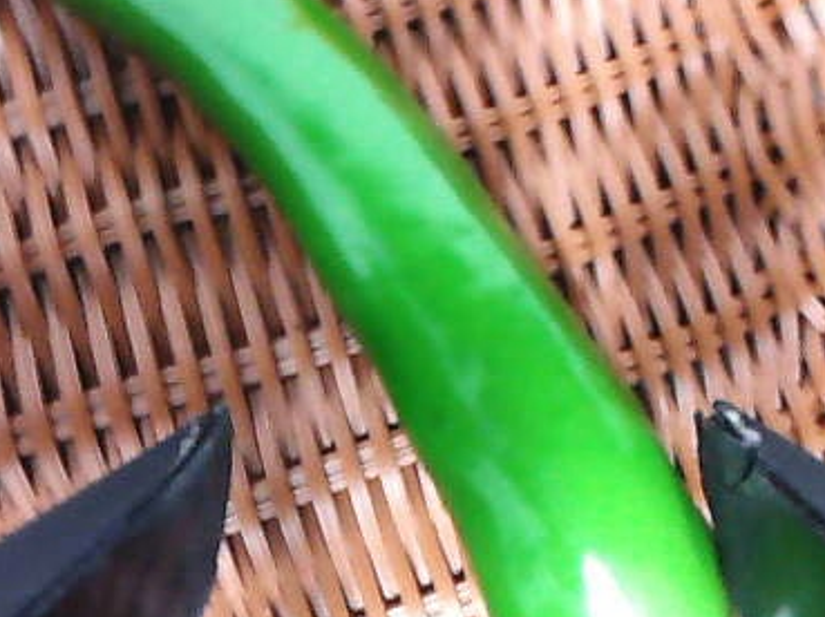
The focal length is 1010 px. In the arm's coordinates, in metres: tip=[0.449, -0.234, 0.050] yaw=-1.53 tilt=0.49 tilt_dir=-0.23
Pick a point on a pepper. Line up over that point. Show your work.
Pepper: at (390, 258)
Where the gripper would land: (470, 438)
Gap right in the picture ≈ -0.011 m
Gap up in the picture ≈ 0.022 m
Picture right, in the arm's axes = (cos(yaw), sin(yaw)) = (cos(-1.53), sin(-1.53)) = (0.041, -0.999)
Picture up, in the arm's axes = (-sin(yaw), cos(yaw)) = (0.999, 0.041)
Move = gap right × picture right + gap up × picture up = -0.011 × (0.041, -0.999) + 0.022 × (0.999, 0.041) = (0.022, 0.012) m
Goal = tip + move = (0.449, -0.234) + (0.022, 0.012) = (0.471, -0.222) m
Distance to move = √(0.022² + 0.012²) = 0.025 m
Lined up before the move (within 0.02 m)? 0.025 ≥ 0.02, so no
